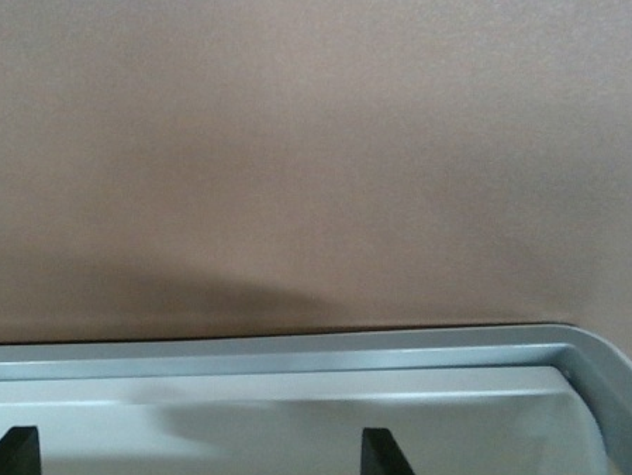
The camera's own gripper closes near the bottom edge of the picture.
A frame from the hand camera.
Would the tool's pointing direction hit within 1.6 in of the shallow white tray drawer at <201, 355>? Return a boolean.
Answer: True
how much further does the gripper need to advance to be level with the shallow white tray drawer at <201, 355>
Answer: 2.3 cm.
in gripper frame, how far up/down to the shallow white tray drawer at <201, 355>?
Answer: 2.5 cm up.
